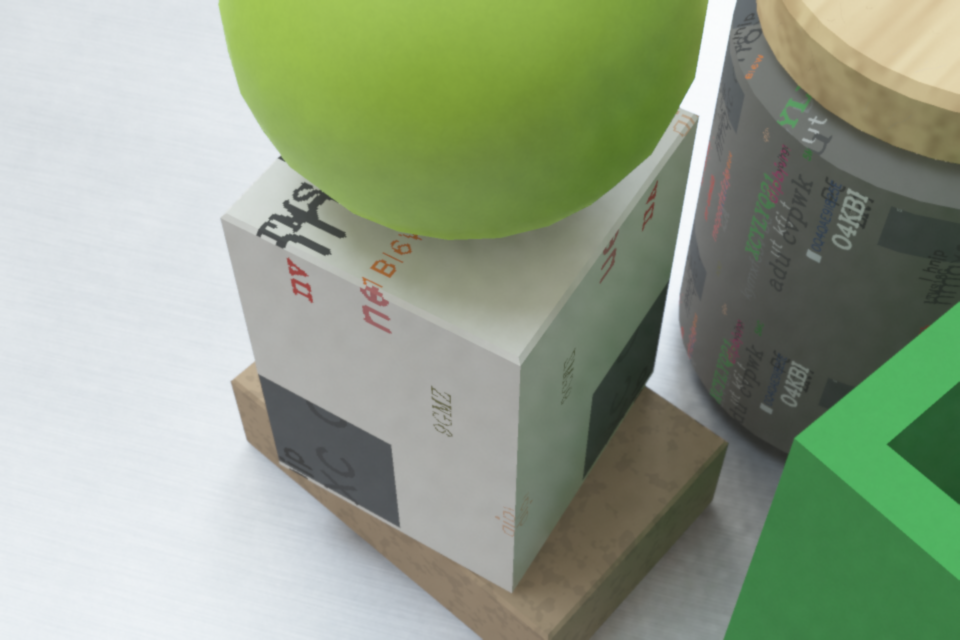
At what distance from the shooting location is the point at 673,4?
0.563ft

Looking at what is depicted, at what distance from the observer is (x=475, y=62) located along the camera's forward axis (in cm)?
16.2

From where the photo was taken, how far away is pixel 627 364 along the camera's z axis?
0.851ft

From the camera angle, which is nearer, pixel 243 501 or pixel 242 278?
pixel 242 278

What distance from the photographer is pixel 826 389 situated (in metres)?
0.28

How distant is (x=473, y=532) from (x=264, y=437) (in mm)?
70

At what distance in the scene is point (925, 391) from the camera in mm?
172

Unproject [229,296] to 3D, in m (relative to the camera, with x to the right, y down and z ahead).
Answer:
(-0.063, -0.006, 0.333)

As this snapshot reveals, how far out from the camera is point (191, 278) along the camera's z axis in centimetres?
33.7

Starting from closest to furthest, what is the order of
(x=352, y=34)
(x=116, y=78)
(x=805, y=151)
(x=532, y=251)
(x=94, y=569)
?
1. (x=352, y=34)
2. (x=532, y=251)
3. (x=805, y=151)
4. (x=94, y=569)
5. (x=116, y=78)

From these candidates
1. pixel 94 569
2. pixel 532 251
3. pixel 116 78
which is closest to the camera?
pixel 532 251

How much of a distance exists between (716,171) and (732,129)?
0.051 ft

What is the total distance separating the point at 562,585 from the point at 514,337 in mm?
79

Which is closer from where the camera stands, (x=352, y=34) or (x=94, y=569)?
(x=352, y=34)

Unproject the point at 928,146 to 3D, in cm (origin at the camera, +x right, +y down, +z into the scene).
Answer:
(7.5, -2.9, 22.1)

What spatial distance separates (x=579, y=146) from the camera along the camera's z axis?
0.565 feet

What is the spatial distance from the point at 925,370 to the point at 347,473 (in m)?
0.12

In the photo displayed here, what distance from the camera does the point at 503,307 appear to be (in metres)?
0.20

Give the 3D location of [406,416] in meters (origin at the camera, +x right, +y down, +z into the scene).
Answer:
(-0.012, 0.016, 0.226)

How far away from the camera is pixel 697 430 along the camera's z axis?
279mm

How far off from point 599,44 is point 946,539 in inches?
2.89

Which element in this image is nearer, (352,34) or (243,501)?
(352,34)

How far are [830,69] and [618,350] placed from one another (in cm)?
6.3
